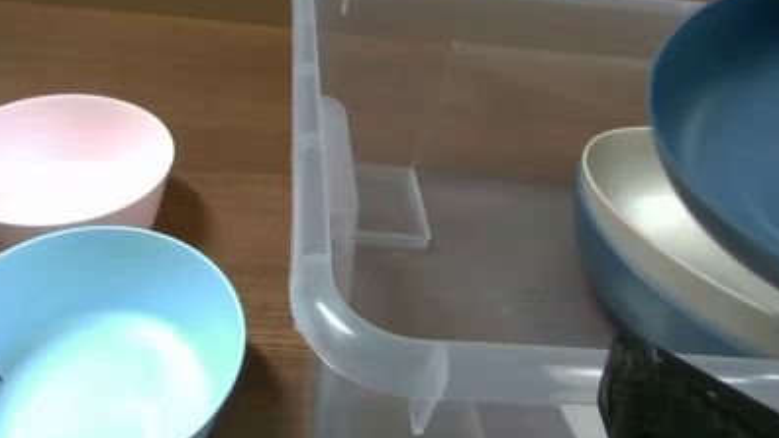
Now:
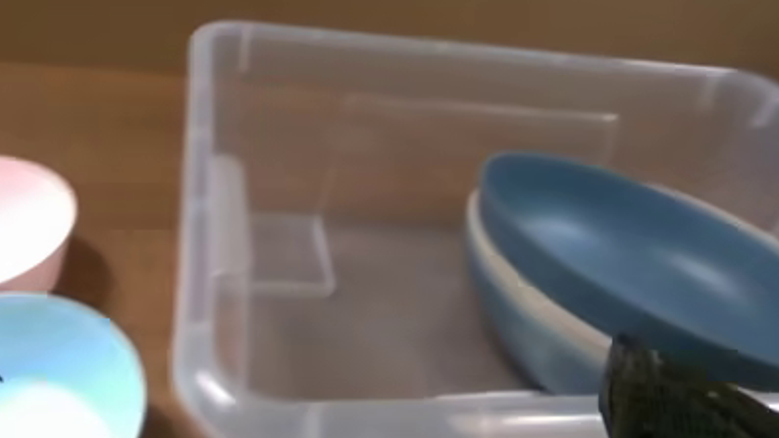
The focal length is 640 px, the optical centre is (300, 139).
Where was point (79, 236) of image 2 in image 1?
[176, 176]
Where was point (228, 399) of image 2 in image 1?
[348, 332]
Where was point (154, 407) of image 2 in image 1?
[253, 346]
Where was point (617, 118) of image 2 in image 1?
hidden
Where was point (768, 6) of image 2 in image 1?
out of view
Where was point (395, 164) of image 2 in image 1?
[499, 115]
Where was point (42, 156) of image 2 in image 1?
[139, 99]
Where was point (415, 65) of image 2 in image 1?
[527, 10]
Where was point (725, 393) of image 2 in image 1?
on the gripper
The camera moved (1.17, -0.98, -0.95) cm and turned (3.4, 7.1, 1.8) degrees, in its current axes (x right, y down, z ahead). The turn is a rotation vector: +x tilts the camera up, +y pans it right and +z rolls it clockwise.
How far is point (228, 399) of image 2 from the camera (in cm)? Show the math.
Same point in image 1: (348, 332)
Lens distortion: small
Without the rotation = (348, 332) rotated by (-3.4, -7.1, -1.8) degrees = (275, 373)
Shift in x = 275 − 228 = 47 px
Pixels from centre = 275 − 300 = -25 px
Depth = (focal length × move right − pixels from centre × move ahead) / shift = (640 × 1.17 − (-25) × (-0.95)) / 47 = (748.8 − 23.75) / 47 = 725.05 / 47 = 15.4 cm
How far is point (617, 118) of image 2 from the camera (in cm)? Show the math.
Same point in image 1: hidden, so can't triangulate
Depth by eye ≈ 43.3 cm
